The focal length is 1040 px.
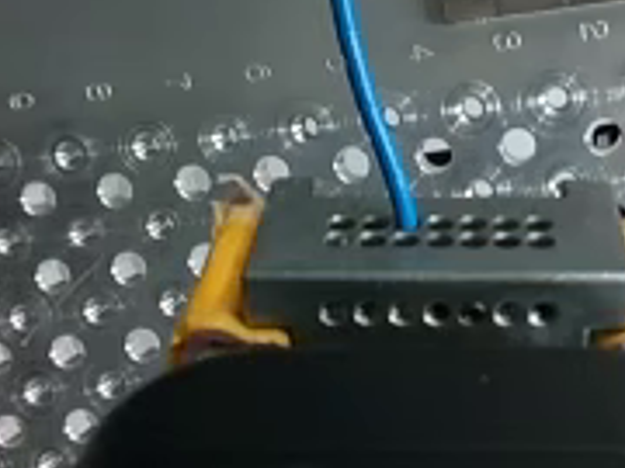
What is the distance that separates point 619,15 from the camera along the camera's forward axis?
0.765ft

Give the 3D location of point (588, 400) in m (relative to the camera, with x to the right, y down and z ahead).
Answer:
(0.022, 0.013, 0.081)

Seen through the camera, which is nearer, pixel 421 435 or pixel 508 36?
pixel 421 435

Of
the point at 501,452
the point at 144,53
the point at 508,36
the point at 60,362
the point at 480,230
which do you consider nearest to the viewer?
the point at 501,452

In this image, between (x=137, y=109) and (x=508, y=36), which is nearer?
(x=508, y=36)

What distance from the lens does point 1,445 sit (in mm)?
292

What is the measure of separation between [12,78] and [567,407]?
0.719 ft

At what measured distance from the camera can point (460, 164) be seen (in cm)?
24.9

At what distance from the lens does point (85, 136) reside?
26.9cm

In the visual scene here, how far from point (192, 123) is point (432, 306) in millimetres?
159

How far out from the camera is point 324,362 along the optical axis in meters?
0.087

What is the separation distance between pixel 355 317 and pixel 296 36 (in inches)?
5.85

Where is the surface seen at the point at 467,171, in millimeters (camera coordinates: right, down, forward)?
(37, -15, 249)

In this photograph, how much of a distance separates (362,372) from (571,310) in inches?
1.33

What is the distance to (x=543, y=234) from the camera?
11.5cm

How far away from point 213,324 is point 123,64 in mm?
160

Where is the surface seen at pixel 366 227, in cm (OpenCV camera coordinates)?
(0.6, -0.1, 12.1)

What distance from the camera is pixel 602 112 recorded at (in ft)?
0.782

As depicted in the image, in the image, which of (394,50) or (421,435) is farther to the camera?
(394,50)

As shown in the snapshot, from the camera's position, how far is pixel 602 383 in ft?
0.269

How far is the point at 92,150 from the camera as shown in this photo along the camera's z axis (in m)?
0.269

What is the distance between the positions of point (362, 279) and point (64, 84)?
0.175 meters

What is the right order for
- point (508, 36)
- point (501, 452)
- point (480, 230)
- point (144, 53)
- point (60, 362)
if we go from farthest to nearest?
1. point (60, 362)
2. point (144, 53)
3. point (508, 36)
4. point (480, 230)
5. point (501, 452)
